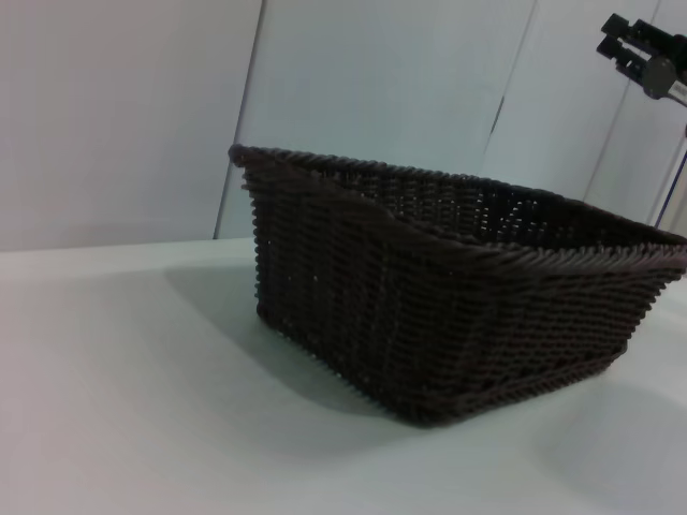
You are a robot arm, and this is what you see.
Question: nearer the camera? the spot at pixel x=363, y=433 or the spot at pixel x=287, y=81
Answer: the spot at pixel x=363, y=433

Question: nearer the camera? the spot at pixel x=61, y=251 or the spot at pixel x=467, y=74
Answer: the spot at pixel x=61, y=251

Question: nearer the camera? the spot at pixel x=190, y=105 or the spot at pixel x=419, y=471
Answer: the spot at pixel x=419, y=471

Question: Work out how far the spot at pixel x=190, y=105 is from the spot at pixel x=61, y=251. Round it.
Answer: approximately 6 inches

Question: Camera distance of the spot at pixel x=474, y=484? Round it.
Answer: approximately 13 inches

